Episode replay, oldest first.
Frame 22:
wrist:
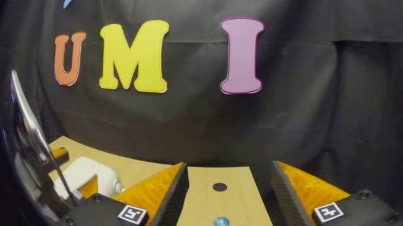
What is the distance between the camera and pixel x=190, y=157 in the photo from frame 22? 854 mm
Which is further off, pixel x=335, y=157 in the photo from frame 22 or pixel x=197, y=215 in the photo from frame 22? pixel x=335, y=157 in the photo from frame 22
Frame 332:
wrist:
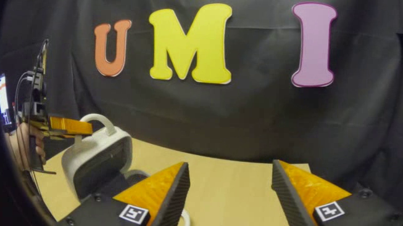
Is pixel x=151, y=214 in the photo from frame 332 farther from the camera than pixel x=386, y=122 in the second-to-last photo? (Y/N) N
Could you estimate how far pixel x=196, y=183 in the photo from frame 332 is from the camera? 705 mm
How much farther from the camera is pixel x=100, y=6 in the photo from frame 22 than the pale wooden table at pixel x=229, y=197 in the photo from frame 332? 97 mm
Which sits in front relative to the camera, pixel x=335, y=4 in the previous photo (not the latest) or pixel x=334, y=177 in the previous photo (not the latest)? pixel x=335, y=4 in the previous photo (not the latest)
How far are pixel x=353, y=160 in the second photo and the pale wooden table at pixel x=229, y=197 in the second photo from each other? 534 mm
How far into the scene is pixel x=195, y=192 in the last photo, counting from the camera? 661 mm
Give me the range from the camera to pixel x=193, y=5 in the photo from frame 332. 665 mm
